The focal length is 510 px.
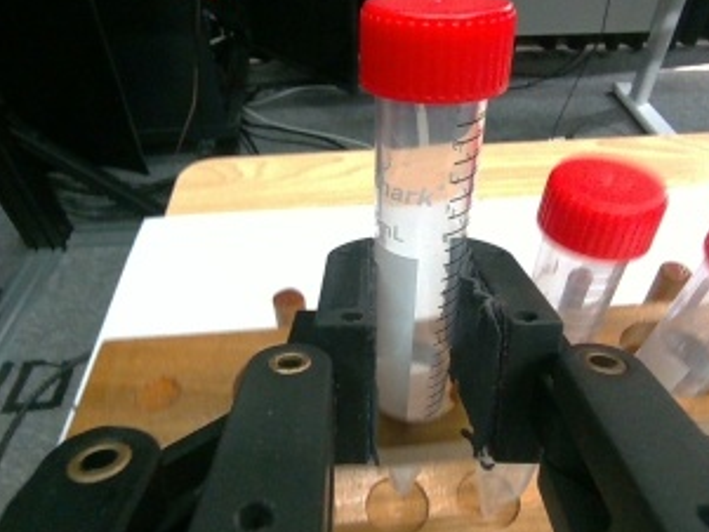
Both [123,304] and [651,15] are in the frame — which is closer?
[123,304]

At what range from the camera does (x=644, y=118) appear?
1553mm

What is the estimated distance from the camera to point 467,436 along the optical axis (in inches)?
3.70

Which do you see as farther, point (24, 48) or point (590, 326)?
point (24, 48)

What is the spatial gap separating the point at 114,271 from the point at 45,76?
0.437 metres

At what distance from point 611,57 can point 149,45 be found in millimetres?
1700

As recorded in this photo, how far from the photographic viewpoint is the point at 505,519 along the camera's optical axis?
0.160 metres

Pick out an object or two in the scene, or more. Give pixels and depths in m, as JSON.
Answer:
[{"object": "wooden rack", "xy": [175, 382], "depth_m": 0.117}, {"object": "red cap", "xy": [439, 50], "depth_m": 0.061}]

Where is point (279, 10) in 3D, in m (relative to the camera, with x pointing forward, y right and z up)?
(1.614, -0.237, 0.805)

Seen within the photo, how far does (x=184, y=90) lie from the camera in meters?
1.264

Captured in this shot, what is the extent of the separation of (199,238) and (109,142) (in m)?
1.101

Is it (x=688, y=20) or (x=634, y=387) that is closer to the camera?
(x=634, y=387)

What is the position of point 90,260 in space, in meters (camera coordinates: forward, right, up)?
(1.212, -0.618, 0.014)

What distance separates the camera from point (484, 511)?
0.161 m

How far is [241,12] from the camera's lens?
68.86 inches

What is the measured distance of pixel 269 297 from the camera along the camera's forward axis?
25.2 centimetres

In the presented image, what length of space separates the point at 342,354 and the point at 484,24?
4.7 cm

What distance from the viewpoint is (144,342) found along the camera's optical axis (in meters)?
0.126
